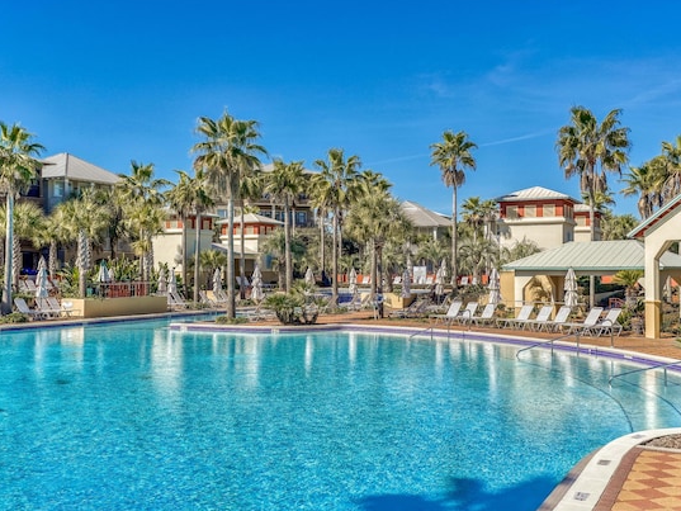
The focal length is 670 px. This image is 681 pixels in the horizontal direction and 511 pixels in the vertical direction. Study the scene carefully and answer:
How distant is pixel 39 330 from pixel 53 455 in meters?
17.8

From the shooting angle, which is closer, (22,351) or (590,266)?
(22,351)

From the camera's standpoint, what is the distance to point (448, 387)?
14368 mm

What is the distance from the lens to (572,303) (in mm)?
23715

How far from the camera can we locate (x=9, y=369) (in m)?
16.7

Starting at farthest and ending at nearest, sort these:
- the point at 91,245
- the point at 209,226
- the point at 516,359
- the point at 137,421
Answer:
the point at 209,226 > the point at 91,245 > the point at 516,359 > the point at 137,421

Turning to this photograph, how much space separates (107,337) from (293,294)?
279 inches

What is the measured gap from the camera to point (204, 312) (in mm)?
33973

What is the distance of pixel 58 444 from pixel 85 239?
70.8 ft

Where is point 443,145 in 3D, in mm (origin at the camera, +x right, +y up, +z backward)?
(6104, 6557, -39705)

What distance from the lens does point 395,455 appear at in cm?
935

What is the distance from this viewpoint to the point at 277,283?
57073mm

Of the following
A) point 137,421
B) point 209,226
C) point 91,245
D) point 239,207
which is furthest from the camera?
point 239,207

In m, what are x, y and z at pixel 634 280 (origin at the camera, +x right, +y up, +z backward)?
(12.52, -1.08, -28.48)

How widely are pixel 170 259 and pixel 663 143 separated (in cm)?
3509

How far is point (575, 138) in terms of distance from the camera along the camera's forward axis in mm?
33232

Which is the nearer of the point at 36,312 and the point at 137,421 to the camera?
the point at 137,421

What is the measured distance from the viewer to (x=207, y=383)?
1487 centimetres

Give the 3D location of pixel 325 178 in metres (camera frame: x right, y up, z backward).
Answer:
(-0.80, 4.08, -35.18)

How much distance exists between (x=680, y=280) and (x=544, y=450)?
1806 cm

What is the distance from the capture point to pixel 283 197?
4173 centimetres

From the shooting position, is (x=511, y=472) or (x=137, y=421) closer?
(x=511, y=472)

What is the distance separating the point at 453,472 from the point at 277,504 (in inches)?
95.8
